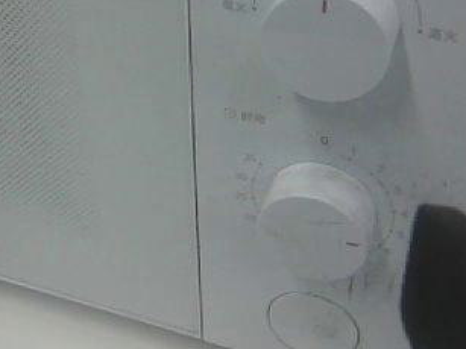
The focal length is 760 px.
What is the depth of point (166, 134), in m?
0.27
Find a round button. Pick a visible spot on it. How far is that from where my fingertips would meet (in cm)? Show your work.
Where the fingertips would meet: at (189, 262), depth ≈ 12.0 cm
Round button: at (313, 325), depth ≈ 29.9 cm
Forward = object depth − fingertip depth = 29.9 − 12.0 = 17.9 cm
Right of the fingertips ≈ 4.9 cm
Down from the fingertips ≈ 7.1 cm
Distance = √(forward² + right² + down²) = √(17.9² + 4.9² + 7.1²) = 19.9 cm
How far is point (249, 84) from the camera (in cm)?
24.6
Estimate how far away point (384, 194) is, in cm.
25.0
